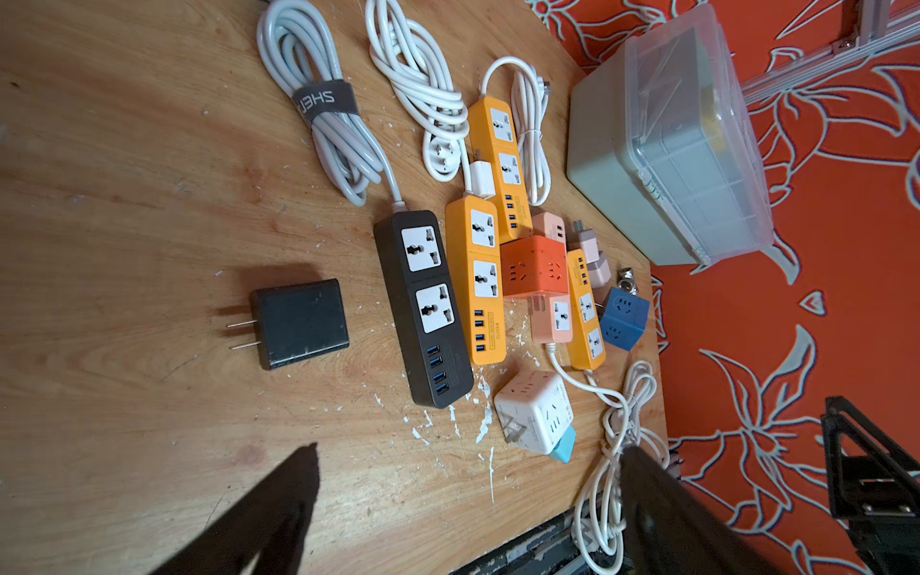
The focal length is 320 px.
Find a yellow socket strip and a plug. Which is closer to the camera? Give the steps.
Yellow socket strip: at (493, 140), depth ≈ 36.0 cm
Plug: at (407, 234), depth ≈ 26.7 cm
Depths: 26.7 < 36.0
Answer: plug
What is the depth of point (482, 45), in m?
0.418
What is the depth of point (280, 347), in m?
0.199
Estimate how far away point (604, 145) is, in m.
0.466
